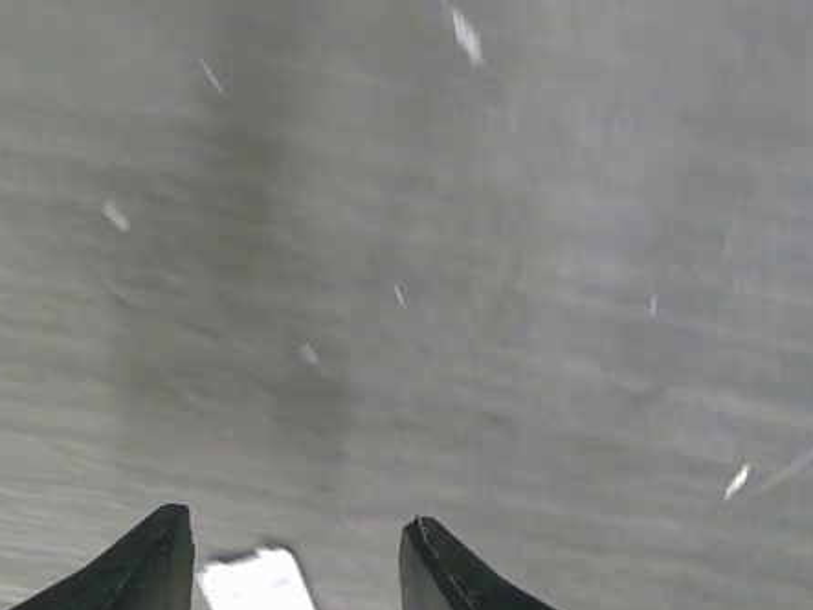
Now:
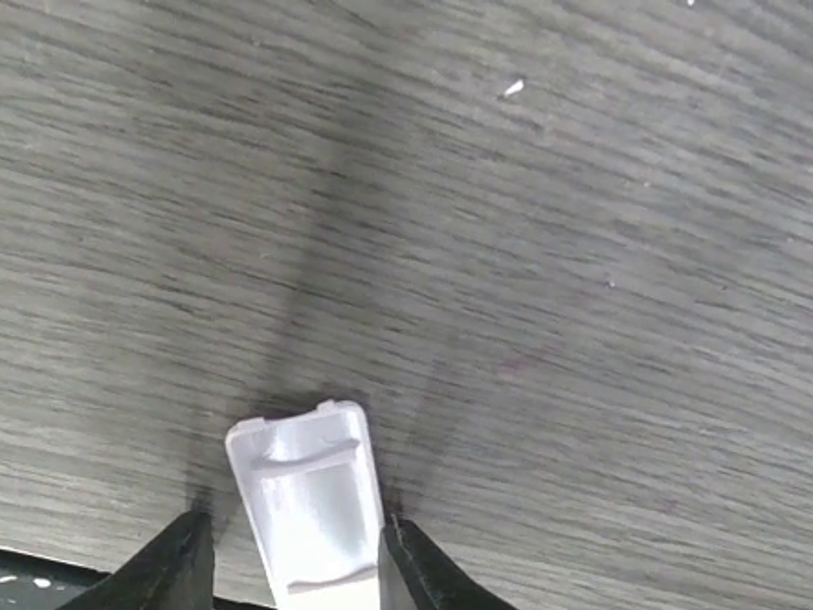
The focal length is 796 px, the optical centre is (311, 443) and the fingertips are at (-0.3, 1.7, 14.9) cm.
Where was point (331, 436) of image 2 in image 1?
[274, 575]
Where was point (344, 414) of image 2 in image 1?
[280, 557]
